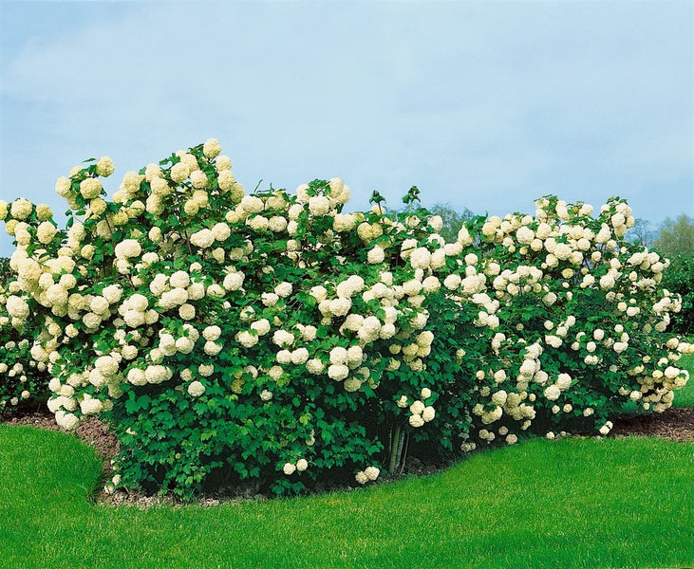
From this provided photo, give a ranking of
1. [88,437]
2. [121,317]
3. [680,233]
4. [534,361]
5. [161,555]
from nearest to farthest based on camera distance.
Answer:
[161,555], [121,317], [534,361], [88,437], [680,233]

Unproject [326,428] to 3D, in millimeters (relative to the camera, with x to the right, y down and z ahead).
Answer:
(-174, 1200, 6348)

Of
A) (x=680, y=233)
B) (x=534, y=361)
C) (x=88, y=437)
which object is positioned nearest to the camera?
(x=534, y=361)

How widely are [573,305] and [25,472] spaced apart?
591cm

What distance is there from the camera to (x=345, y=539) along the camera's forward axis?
542 cm

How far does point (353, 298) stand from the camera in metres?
6.18

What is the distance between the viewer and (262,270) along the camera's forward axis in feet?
21.9

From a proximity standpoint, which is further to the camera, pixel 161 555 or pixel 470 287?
pixel 470 287

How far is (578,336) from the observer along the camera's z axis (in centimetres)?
821

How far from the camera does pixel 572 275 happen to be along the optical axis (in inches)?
341

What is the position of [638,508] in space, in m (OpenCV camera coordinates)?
(2.27, 1.75, 5.94)

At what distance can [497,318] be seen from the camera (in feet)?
24.6

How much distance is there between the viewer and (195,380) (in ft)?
19.9

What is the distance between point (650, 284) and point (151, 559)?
21.8 feet

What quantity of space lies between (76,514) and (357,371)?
2.59 metres

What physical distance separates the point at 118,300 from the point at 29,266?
30.0 inches

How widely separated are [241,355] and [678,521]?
3557 millimetres

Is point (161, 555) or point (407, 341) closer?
point (161, 555)

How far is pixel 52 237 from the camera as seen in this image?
654 centimetres

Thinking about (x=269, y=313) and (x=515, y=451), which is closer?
(x=269, y=313)

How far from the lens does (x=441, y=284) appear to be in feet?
23.5

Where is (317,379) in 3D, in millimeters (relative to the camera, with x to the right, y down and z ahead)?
(-246, 798, 6359)

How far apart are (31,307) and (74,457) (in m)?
2.21
